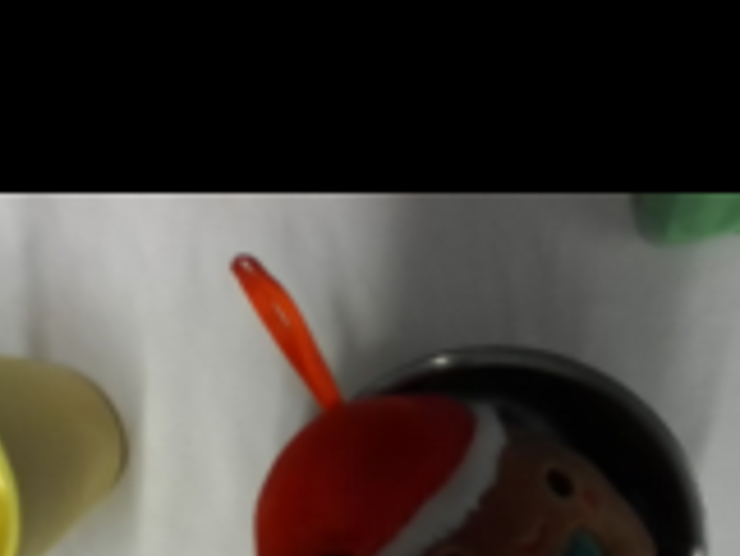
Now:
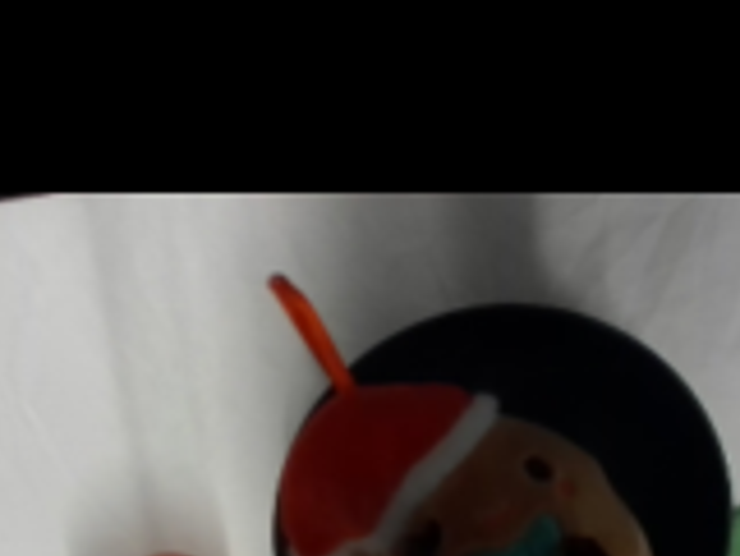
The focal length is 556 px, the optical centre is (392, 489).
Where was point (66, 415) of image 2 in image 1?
out of view
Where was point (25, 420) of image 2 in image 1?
out of view
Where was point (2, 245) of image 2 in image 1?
out of view
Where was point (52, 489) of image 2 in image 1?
out of view
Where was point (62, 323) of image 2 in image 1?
out of view
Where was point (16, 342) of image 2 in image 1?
out of view
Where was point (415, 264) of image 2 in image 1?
out of view
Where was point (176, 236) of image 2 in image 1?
out of view
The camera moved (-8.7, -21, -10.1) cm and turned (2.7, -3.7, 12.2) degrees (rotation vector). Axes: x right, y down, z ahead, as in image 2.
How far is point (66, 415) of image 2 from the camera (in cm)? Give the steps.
In image 1: out of view, so can't triangulate
Depth by eye ≈ 26.6 cm
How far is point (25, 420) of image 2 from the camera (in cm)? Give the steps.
In image 1: out of view, so can't triangulate
Depth by eye ≈ 26.7 cm
